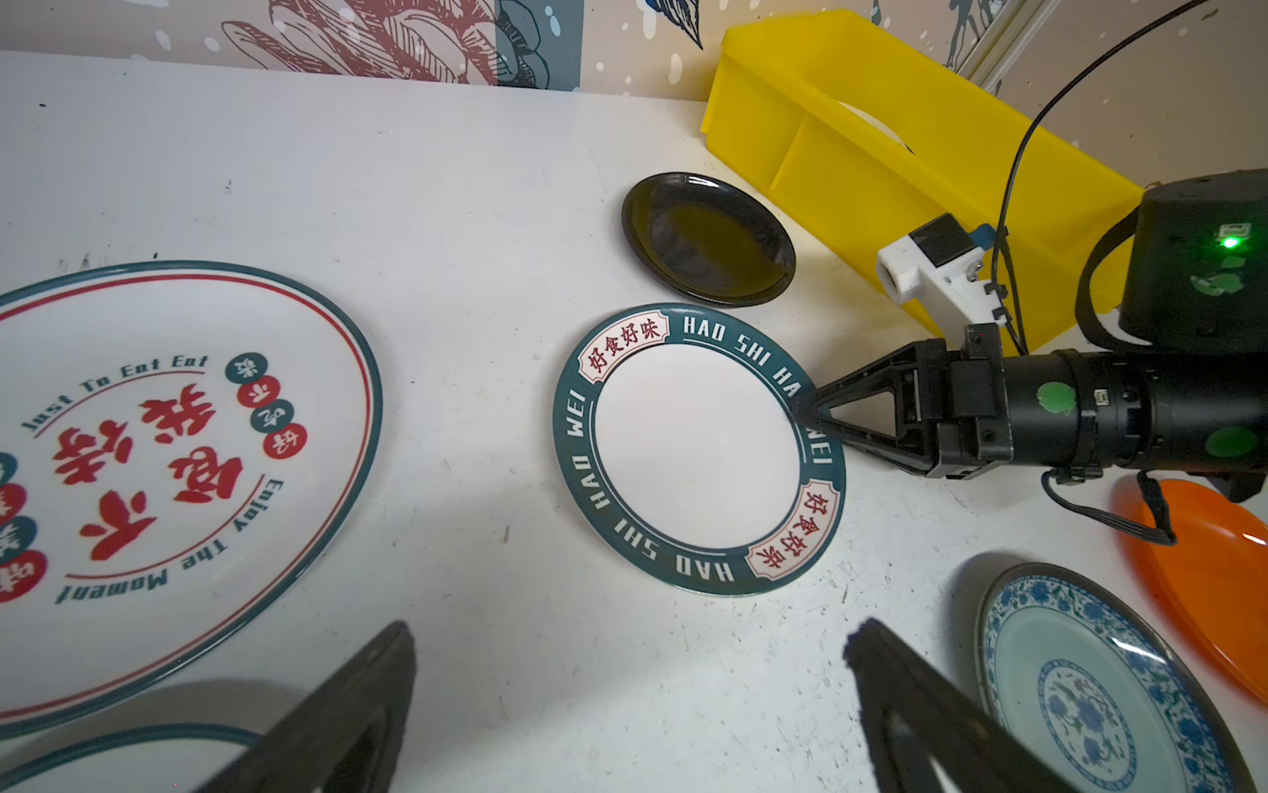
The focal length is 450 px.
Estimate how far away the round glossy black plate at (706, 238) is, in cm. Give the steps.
Actual size ~ 14.7 cm
Edges: (623, 205), (793, 274)
Apparent size = sqrt((793 - 623)**2 + (274 - 205)**2) = 183 px
Distance from the camera = focal length * actual size / apparent size = 450 * 14.7 / 183 = 36.1 cm
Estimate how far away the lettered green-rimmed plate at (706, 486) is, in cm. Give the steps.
Actual size ~ 18.0 cm
Edges: (633, 309), (761, 591)
Apparent size = sqrt((761 - 633)**2 + (591 - 309)**2) = 310 px
Distance from the camera = focal length * actual size / apparent size = 450 * 18.0 / 310 = 26.1 cm
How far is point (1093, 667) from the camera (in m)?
0.254
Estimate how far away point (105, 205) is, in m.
0.274
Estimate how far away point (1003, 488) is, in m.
0.316
